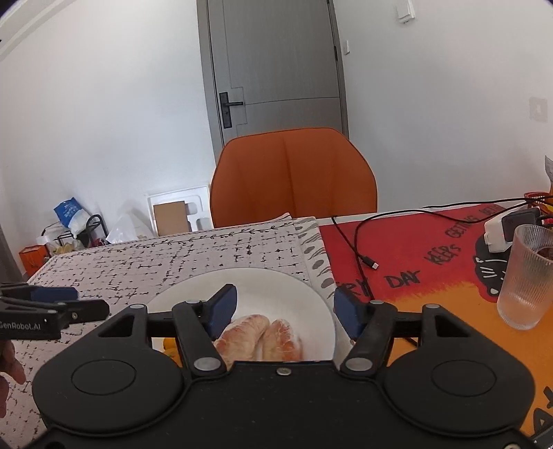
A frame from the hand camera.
the depth at the point at (90, 237)? Give it in metres. A rough figure will do. Digits only. 1.5
Depth to the point at (157, 98), please. Give it in metres. A rough figure will do. Digits only. 1.4
how much further back is the point at (147, 159) compared to the point at (336, 36)
Give it in metres. A rough figure will do. Digits only. 0.2
